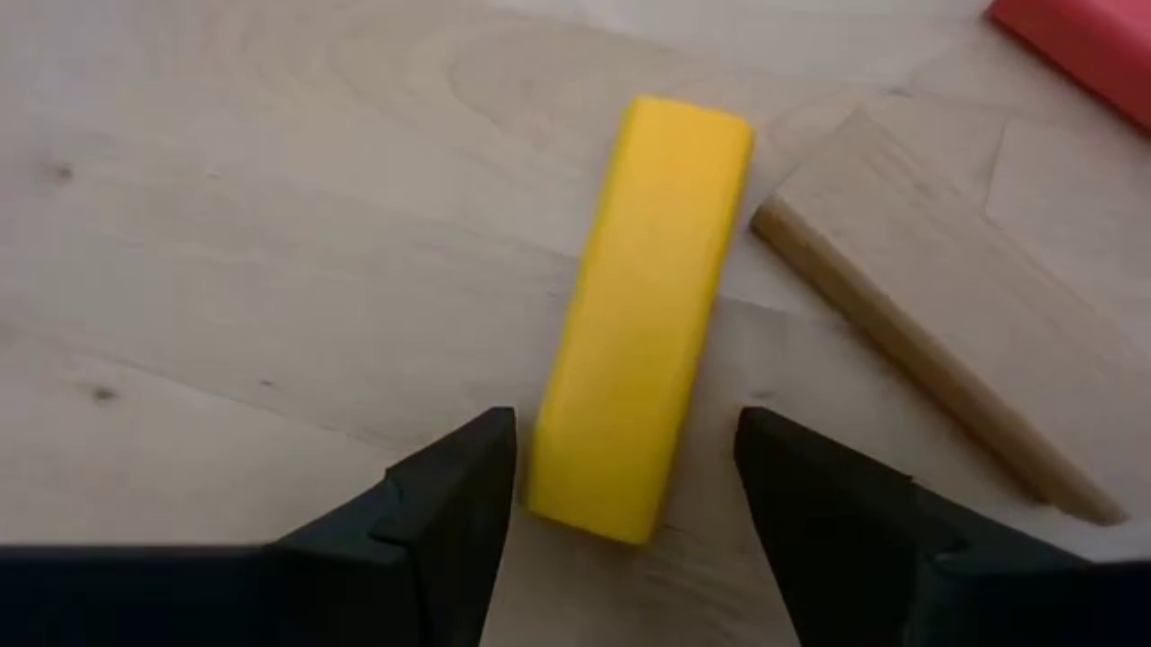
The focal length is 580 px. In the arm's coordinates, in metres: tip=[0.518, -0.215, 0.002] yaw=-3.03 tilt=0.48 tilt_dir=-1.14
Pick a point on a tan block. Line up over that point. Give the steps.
Tan block: at (918, 351)
Where the gripper would land: (634, 424)
Gap right in the image ≈ 0.047 m
Gap up in the image ≈ 0.013 m
Image right, in the arm's axes = (cos(yaw), sin(yaw)) = (cos(-3.03), sin(-3.03)) = (-0.994, -0.111)
Image up, in the arm's axes = (-sin(yaw), cos(yaw)) = (0.111, -0.994)
Move = gap right · image right + gap up · image up = 0.047 · (-0.994, -0.111) + 0.013 · (0.111, -0.994) = (-0.045, -0.018) m
Target = tip + move = (0.518, -0.215) + (-0.045, -0.018) = (0.473, -0.233) m
Distance to move = √((-0.045)² + (-0.018)²) = 0.048 m
Lined up before moving (within 0.02 m)? 0.048 ≥ 0.02, so no
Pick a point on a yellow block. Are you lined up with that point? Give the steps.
Yellow block: at (642, 313)
Where the gripper would land: (634, 424)
Gap right in the image ≈ 0.003 m
Gap up in the image ≈ 0.019 m
Image right, in the arm's axes = (cos(yaw), sin(yaw)) = (cos(-3.03), sin(-3.03)) = (-0.994, -0.111)
Image up, in the arm's axes = (-sin(yaw), cos(yaw)) = (0.111, -0.994)
Move = gap right · image right + gap up · image up = 0.003 · (-0.994, -0.111) + 0.019 · (0.111, -0.994) = (-0.001, -0.019) m
Target = tip + move = (0.518, -0.215) + (-0.001, -0.019) = (0.517, -0.234) m
Distance to move = √((-0.001)² + (-0.019)²) = 0.019 m
Lined up (within 0.02 m)? 0.019 < 0.02, so yes
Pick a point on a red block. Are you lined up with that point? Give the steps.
Red block: at (1079, 42)
Where the gripper would land: (634, 424)
Gap right in the image ≈ 0.078 m
Gap up in the image ≈ 0.066 m
Image right, in the arm's axes = (cos(yaw), sin(yaw)) = (cos(-3.03), sin(-3.03)) = (-0.994, -0.111)
Image up, in the arm's axes = (-sin(yaw), cos(yaw)) = (0.111, -0.994)
Move = gap right · image right + gap up · image up = 0.078 · (-0.994, -0.111) + 0.066 · (0.111, -0.994) = (-0.070, -0.074) m
Target = tip + move = (0.518, -0.215) + (-0.070, -0.074) = (0.448, -0.289) m
Distance to move = √((-0.070)² + (-0.074)²) = 0.102 m
Lined up (within 0.02 m)? 0.102 ≥ 0.02, so no
